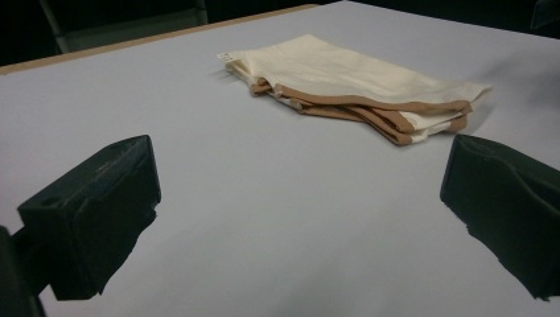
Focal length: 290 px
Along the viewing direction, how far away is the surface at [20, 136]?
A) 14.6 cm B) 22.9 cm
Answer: B) 22.9 cm
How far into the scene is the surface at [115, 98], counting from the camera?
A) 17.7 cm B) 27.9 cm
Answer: B) 27.9 cm
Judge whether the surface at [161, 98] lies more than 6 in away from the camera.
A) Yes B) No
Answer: A) Yes
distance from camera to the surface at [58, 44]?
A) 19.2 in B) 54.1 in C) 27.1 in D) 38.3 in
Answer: B) 54.1 in
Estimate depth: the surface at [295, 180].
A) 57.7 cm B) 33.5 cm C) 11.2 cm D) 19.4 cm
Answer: D) 19.4 cm
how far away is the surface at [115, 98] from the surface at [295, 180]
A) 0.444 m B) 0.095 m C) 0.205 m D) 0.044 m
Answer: C) 0.205 m
